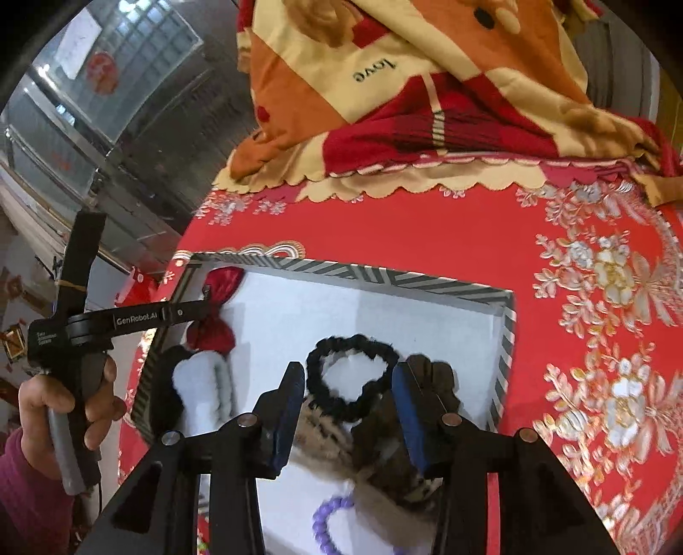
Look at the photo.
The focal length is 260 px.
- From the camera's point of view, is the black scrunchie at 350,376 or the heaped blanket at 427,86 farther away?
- the heaped blanket
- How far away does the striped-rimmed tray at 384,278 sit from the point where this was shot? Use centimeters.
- 17.4 centimeters
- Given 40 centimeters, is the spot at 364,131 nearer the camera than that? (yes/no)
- yes
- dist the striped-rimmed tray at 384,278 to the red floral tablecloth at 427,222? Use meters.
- 0.084 meters
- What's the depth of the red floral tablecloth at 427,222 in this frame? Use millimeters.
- 218 millimeters
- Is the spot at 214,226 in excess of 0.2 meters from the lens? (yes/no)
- yes
